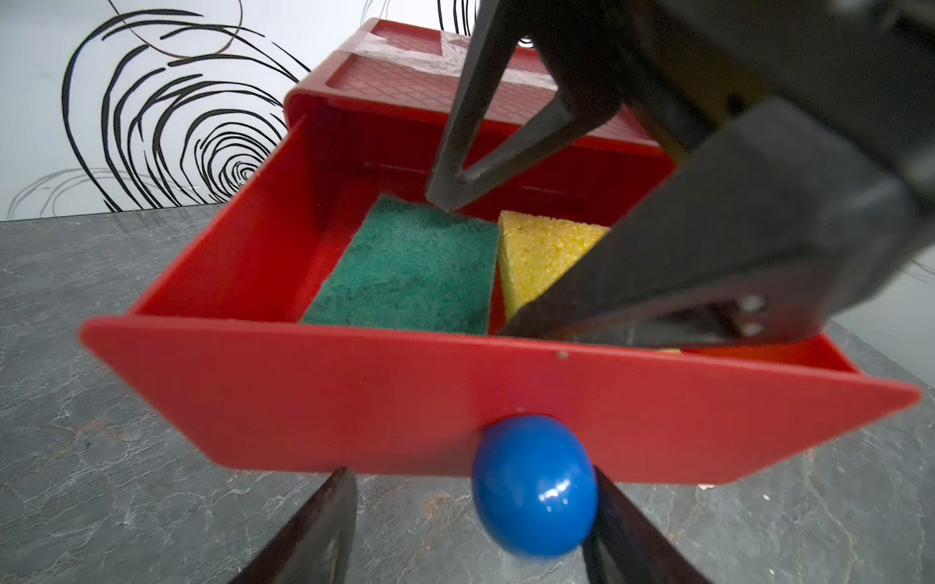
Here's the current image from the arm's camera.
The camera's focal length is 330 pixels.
<question>Measuring distance in pixels from the image's bottom edge, which of the yellow sponge near (543,244) or the blue knob is closer?</question>
<answer>the blue knob</answer>
<question>If the camera were focused on the yellow sponge near (543,244), would switching to the blue knob mean focusing nearer?</question>
<answer>yes</answer>
